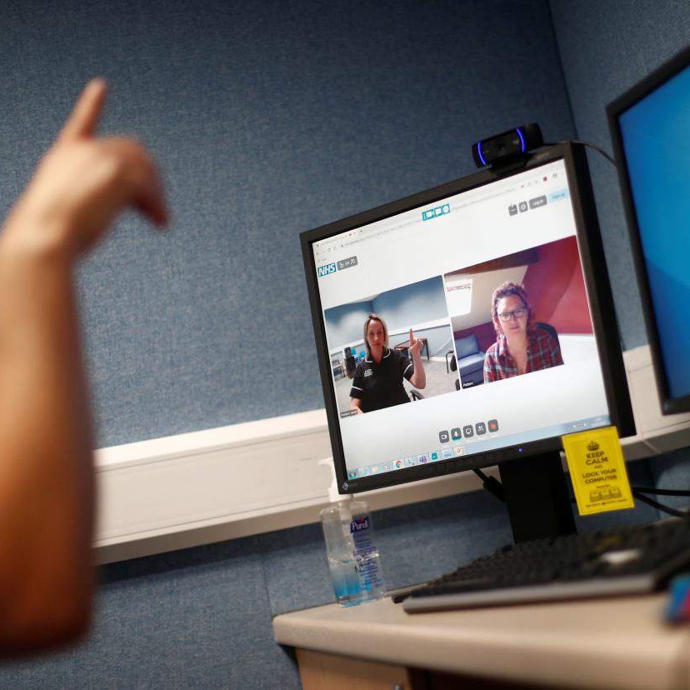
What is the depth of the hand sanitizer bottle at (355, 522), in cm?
141.5
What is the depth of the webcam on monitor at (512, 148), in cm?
123.1
